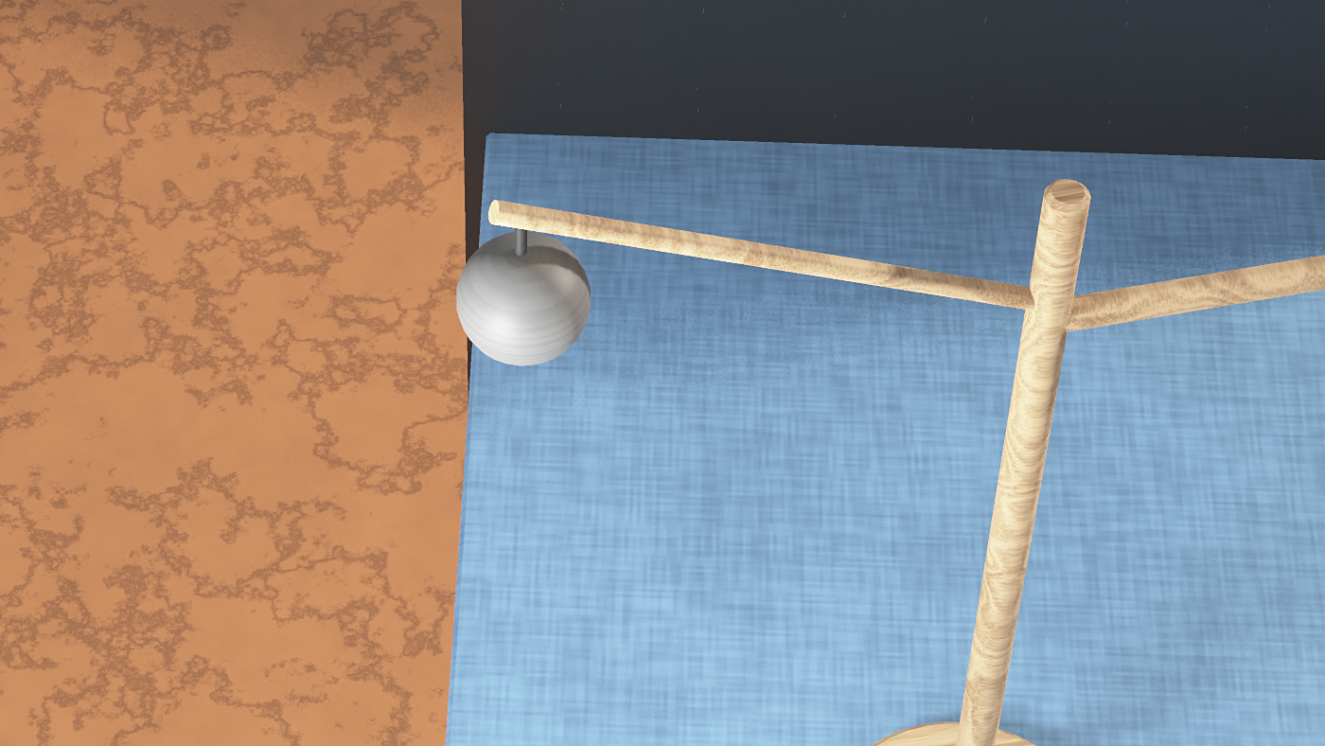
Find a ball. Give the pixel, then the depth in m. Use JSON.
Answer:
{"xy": [523, 299], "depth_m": 1.045}

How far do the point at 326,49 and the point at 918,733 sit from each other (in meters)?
1.568

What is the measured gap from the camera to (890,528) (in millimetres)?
1457

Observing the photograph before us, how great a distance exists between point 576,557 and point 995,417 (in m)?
0.189

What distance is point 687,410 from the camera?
149.4cm

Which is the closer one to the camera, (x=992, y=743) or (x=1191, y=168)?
(x=992, y=743)

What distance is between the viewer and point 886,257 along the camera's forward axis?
155.4 cm

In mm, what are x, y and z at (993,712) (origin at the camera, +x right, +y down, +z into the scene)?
(117, 120, 1279)

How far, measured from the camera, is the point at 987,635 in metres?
1.245

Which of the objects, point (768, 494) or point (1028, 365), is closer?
point (1028, 365)

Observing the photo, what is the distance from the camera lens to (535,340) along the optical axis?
105.0 centimetres

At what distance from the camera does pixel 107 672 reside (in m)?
2.449

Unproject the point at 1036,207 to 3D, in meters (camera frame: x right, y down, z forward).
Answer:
(0.164, -0.072, 1.576)

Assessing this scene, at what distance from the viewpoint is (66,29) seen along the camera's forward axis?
2.854m

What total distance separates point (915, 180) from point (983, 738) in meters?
0.365

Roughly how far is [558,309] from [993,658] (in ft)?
0.909

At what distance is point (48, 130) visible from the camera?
2782 millimetres

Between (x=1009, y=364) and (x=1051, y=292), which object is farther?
(x=1009, y=364)
